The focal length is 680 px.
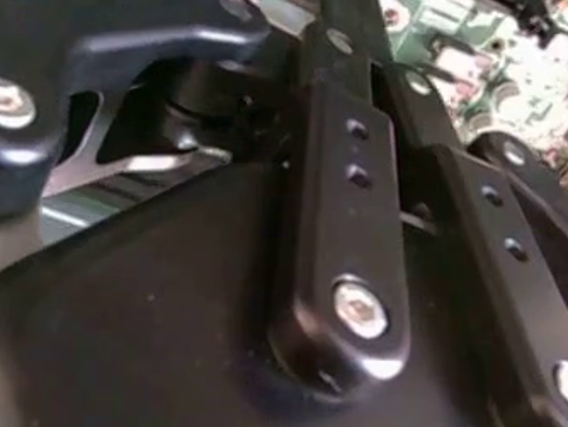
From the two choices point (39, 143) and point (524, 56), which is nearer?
point (39, 143)

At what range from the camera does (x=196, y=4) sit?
0.10 m

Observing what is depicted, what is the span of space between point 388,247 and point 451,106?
0.15 metres

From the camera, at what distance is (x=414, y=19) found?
0.641ft

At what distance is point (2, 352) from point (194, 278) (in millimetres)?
20

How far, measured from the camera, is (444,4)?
0.19 m

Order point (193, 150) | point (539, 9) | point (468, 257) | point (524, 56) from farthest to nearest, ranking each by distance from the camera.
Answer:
point (524, 56) → point (539, 9) → point (193, 150) → point (468, 257)

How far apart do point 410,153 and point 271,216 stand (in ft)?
0.11

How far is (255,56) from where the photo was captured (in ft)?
0.35

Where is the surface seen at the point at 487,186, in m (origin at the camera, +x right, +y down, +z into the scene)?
(0.028, -0.004, 0.095)

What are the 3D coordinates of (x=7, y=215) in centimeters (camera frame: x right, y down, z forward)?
(-3.0, 0.0, 7.2)

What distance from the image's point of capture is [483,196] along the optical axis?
0.09m

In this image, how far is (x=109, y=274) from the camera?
6.3 centimetres

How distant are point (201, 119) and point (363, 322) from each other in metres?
0.05

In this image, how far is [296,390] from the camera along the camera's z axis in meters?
0.06

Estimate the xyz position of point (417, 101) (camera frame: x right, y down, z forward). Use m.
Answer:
(0.022, -0.019, 0.115)

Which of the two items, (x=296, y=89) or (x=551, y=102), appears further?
(x=551, y=102)

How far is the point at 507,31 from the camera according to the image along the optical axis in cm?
19.6

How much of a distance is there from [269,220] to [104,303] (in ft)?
0.08

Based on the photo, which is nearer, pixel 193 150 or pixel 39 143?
pixel 39 143

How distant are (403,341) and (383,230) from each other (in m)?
0.02

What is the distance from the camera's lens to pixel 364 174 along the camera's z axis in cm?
8.5

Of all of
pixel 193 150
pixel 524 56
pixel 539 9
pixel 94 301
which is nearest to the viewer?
pixel 94 301
